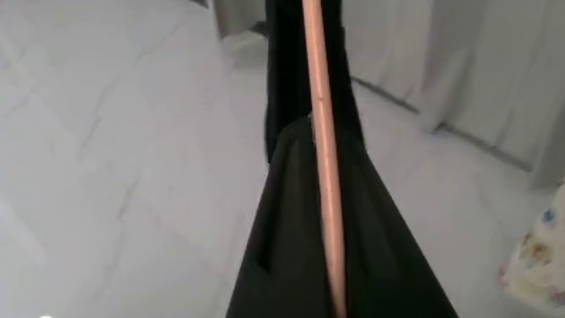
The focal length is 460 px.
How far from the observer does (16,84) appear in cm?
197.6

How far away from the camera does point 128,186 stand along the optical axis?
5.073 feet

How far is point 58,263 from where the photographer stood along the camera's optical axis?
1.36m

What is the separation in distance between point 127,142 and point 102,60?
0.58 m

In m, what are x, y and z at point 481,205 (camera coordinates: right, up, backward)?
(0.612, -0.141, -1.413)

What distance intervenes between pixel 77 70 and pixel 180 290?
4.033ft

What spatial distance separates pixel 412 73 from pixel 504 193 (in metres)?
0.51

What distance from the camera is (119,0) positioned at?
7.878 feet

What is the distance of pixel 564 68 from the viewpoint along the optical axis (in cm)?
124.0

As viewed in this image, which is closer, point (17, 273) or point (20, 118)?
point (17, 273)

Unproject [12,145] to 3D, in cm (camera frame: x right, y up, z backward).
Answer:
(-102.9, 5.1, -171.6)

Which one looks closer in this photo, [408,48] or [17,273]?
[17,273]

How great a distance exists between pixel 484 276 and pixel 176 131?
3.713 ft

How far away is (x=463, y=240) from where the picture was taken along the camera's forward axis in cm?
133.6

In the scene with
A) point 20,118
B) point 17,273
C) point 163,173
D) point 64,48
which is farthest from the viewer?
point 64,48

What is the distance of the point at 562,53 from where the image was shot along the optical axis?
1214mm

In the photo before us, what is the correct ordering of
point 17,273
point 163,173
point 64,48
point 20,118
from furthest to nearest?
point 64,48 → point 20,118 → point 163,173 → point 17,273

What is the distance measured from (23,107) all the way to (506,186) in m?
1.86

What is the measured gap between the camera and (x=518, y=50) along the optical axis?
4.276 feet

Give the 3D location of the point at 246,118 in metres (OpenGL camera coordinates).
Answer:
(-0.137, 0.153, -1.725)

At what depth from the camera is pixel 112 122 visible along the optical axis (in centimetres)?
176.4

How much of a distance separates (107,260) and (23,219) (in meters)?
0.36

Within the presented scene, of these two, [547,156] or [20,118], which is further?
[20,118]
